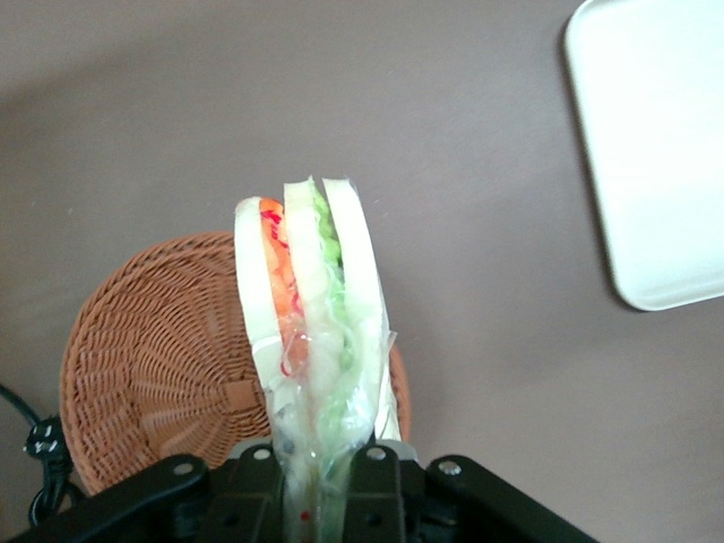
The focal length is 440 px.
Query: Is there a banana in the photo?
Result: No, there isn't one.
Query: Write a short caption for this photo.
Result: A robot gripper holds a plastic-wrapped sandwich over a woven basket, with a white tray nearby.
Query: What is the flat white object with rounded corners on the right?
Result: A white tray
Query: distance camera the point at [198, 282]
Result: 15.3 in
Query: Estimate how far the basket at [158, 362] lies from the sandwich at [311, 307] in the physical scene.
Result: 12.3 in
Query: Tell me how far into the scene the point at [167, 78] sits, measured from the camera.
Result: 15.2 in
